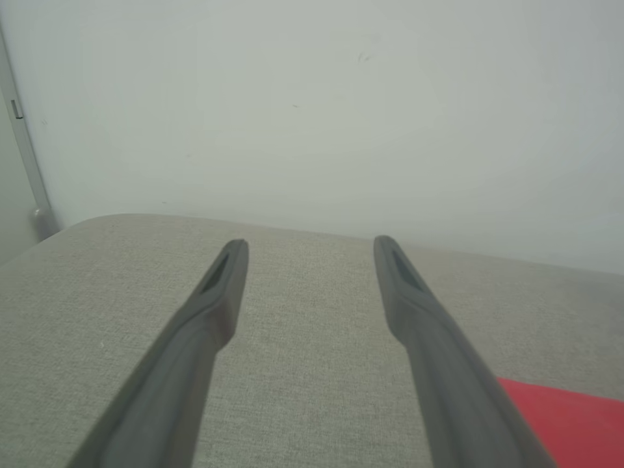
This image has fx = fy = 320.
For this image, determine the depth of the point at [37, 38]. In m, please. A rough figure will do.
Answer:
The camera is 0.57 metres from the point at [37, 38].
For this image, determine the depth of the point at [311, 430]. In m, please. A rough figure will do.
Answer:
The camera is 0.22 metres from the point at [311, 430].
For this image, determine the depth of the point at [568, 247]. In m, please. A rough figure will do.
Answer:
The camera is 0.64 metres from the point at [568, 247].
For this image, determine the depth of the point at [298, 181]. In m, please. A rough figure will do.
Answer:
The camera is 0.64 metres from the point at [298, 181].
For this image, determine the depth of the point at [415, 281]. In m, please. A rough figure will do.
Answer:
The camera is 0.08 metres from the point at [415, 281].
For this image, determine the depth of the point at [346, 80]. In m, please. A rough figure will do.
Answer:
The camera is 0.54 metres from the point at [346, 80].
